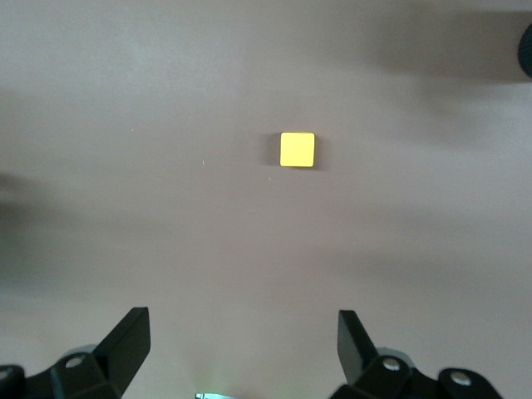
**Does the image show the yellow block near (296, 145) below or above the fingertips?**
above

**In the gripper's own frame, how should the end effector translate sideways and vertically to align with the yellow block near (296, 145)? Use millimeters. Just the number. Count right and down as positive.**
(56, -105)

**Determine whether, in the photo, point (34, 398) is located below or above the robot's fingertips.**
below

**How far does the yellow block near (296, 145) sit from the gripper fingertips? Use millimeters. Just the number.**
347

